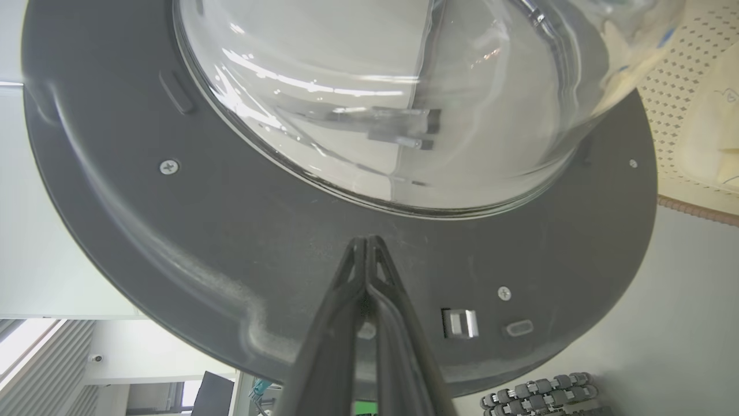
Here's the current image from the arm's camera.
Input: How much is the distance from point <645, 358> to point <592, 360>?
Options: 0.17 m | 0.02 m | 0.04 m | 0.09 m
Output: 0.09 m
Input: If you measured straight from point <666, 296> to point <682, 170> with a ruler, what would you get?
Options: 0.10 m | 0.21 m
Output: 0.21 m
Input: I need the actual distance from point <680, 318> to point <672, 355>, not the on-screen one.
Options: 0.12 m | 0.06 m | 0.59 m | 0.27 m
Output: 0.06 m
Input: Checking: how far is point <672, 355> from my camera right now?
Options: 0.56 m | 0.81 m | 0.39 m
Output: 0.39 m
